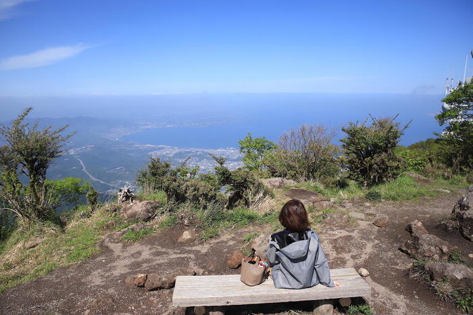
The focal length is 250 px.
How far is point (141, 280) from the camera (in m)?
4.184
